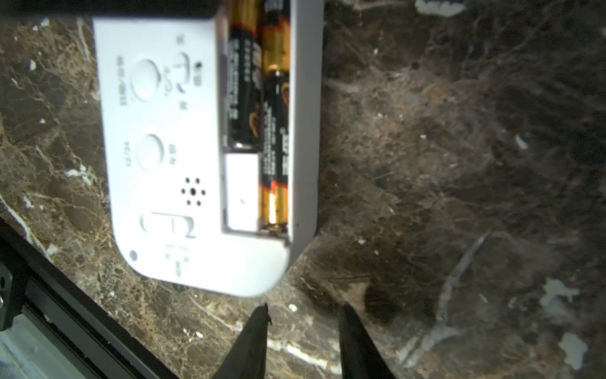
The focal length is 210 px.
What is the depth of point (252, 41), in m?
0.06
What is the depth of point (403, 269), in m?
0.10
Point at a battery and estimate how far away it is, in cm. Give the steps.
Position in the image: (245, 79)
Edge pixels: (228, 75), (261, 76)
Apparent span = sqrt((261 - 228)**2 + (76 - 75)**2) = 33 px
Physical span ~ 1.0 cm
Depth = focal length * physical span / apparent span = 210 * 1.0 / 33 = 6.4 cm
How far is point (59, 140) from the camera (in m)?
0.15
